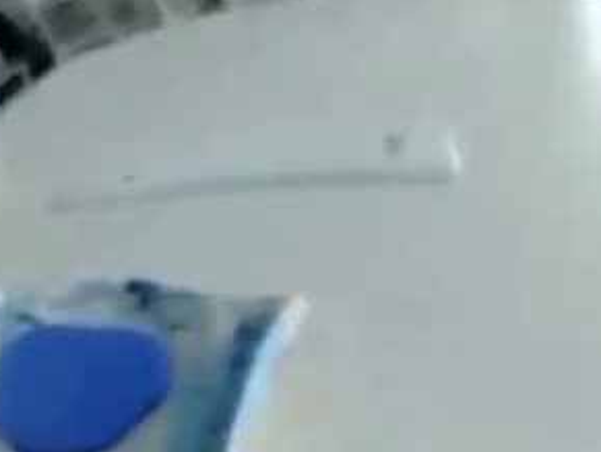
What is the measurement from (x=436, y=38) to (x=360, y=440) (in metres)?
0.422

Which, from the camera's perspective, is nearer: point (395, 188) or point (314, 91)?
point (395, 188)

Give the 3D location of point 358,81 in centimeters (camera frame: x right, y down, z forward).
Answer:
(5.4, -12.8, 37.2)

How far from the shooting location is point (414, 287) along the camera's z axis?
19.5 centimetres

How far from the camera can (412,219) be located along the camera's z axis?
229 mm

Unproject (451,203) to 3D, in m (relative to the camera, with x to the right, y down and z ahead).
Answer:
(0.083, -0.015, 0.234)

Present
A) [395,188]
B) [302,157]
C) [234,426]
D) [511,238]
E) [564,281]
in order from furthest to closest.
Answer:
[302,157] → [395,188] → [511,238] → [564,281] → [234,426]

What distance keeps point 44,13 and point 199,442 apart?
2.831 metres

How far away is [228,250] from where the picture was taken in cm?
23.8

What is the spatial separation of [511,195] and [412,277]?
87mm

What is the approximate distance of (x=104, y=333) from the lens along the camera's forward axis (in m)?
0.193

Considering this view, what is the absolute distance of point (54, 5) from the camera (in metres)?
2.082

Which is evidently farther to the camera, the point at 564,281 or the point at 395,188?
the point at 395,188

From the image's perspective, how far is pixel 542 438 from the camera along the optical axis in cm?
13.1

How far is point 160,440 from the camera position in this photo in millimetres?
148

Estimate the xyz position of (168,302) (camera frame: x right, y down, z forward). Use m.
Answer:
(-0.064, 0.037, 0.204)

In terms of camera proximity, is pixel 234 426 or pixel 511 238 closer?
pixel 234 426

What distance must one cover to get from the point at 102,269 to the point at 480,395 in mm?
218

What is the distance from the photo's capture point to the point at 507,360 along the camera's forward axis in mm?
159

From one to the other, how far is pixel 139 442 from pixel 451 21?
0.531 metres

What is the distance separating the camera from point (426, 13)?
1.669 ft

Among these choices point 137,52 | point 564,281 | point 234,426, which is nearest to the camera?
point 234,426

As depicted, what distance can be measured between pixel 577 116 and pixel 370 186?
188 mm
